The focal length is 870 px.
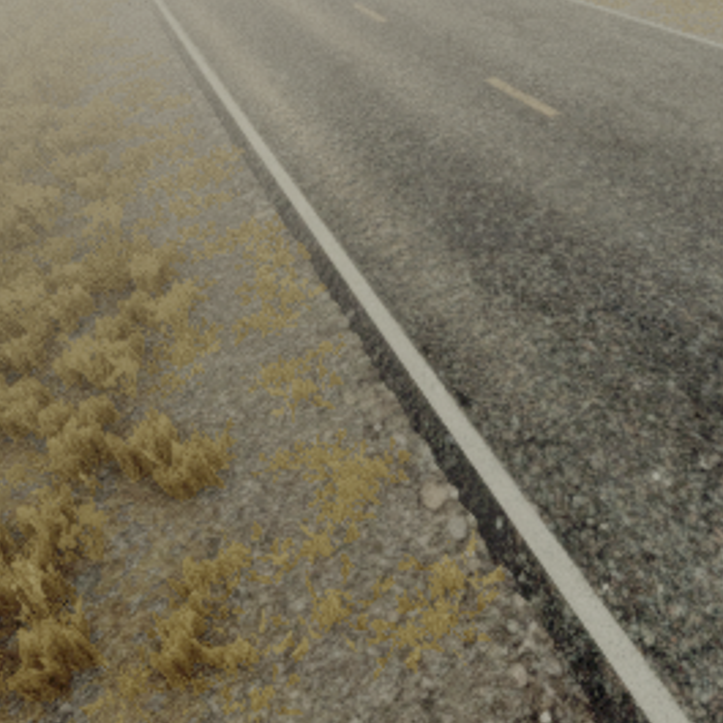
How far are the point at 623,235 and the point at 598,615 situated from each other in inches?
171

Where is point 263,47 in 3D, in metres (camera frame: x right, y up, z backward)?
(-1.94, 6.42, -17.82)

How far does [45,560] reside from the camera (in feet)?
23.2

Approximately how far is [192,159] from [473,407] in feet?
27.2

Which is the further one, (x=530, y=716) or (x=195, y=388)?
(x=195, y=388)

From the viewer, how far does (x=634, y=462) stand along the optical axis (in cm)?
613

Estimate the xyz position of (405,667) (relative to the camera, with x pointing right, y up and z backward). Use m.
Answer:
(0.33, -1.78, -5.70)

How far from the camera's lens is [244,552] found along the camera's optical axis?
6.82 meters

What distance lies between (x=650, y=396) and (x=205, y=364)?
173 inches

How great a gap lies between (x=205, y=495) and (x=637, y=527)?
3.42m

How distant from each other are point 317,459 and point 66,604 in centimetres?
187

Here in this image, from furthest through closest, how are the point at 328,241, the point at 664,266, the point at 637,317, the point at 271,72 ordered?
the point at 271,72
the point at 328,241
the point at 664,266
the point at 637,317

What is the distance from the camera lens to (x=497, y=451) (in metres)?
6.69

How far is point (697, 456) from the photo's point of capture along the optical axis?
235 inches

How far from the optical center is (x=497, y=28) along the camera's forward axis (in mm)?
15615

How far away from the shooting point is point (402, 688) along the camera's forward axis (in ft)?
18.4

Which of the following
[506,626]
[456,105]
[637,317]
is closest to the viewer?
[506,626]

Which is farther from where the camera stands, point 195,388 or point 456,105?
point 456,105

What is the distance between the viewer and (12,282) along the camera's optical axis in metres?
11.0

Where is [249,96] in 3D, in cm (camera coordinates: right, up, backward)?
(-186, 463, -1536)

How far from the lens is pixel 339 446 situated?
7513 millimetres

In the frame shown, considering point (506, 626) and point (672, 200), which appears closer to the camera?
point (506, 626)

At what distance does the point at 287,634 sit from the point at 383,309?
3511mm
